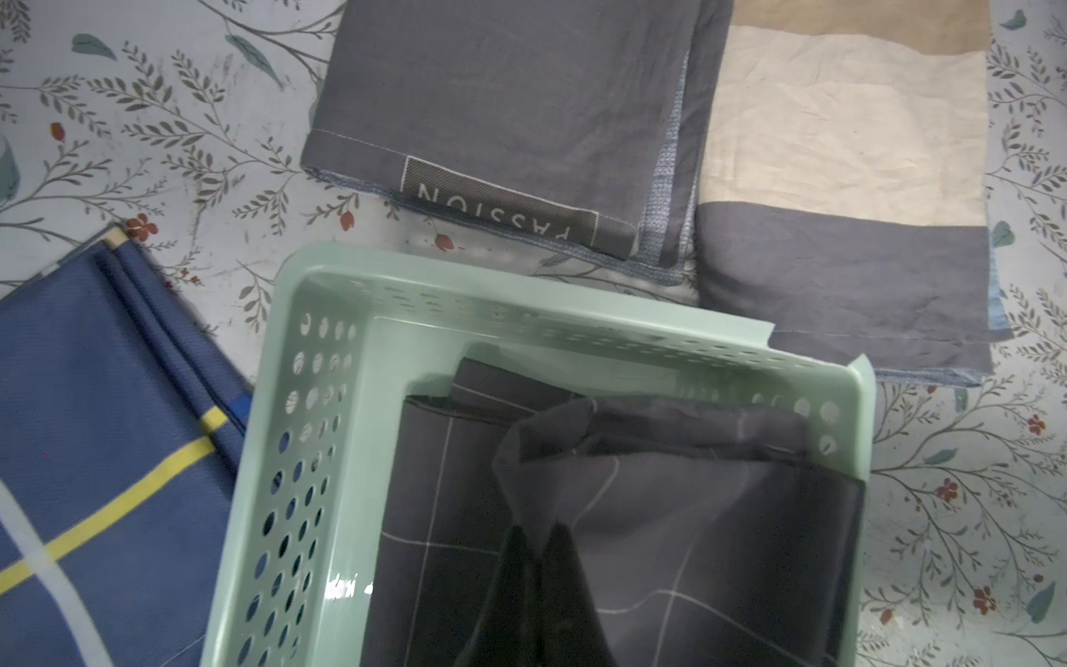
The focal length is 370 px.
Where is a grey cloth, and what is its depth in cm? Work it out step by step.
Pixel: (517, 117)
Endpoints: (328, 73), (703, 142)
Size in the image = √((703 - 328)² + (142 - 73)²) = 381 px
True size ≈ 22.4 cm
Depth = focal length · true size / size in the image = 370 · 22.4 / 381 = 21.8 cm
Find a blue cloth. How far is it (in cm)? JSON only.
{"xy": [113, 371], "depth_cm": 18.6}
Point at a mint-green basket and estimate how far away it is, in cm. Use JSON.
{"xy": [283, 585], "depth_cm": 15.4}
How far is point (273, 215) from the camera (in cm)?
21.6
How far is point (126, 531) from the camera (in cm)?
18.6
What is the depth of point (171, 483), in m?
0.187
